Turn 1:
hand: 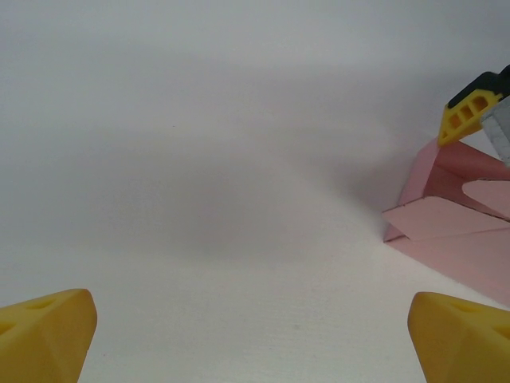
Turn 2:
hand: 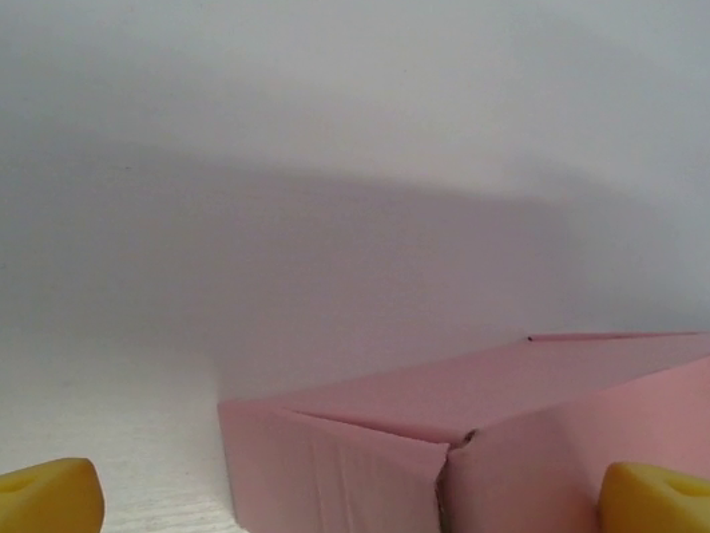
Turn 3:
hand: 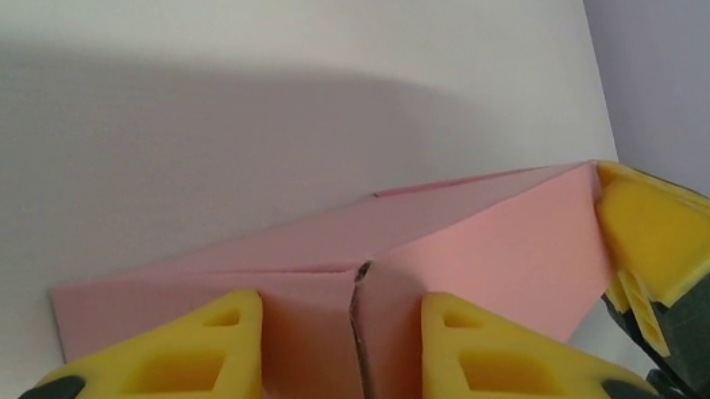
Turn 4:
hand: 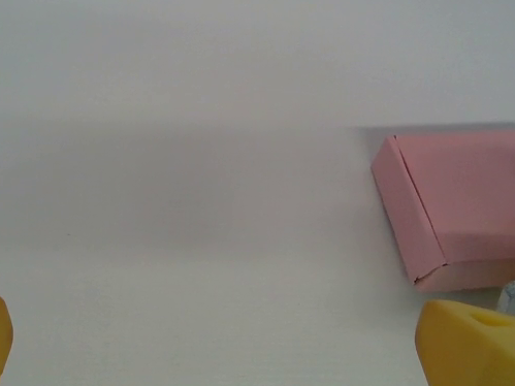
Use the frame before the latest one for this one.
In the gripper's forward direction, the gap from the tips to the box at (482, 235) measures 1.3 in.
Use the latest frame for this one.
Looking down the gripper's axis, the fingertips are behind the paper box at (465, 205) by 6.5 in.
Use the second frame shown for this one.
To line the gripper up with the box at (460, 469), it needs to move 0.6 in right.
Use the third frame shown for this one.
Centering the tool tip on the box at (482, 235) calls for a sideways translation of 1.2 in right.
